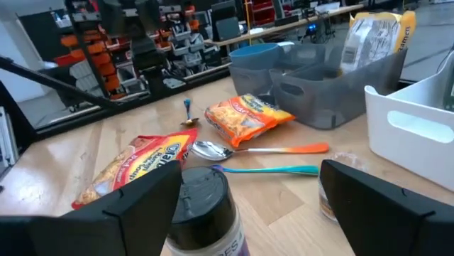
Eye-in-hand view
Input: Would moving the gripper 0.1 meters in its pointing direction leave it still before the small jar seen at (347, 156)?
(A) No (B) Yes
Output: (A)
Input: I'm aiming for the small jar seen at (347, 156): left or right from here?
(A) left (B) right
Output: (B)
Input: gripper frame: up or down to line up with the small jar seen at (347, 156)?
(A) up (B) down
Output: (B)
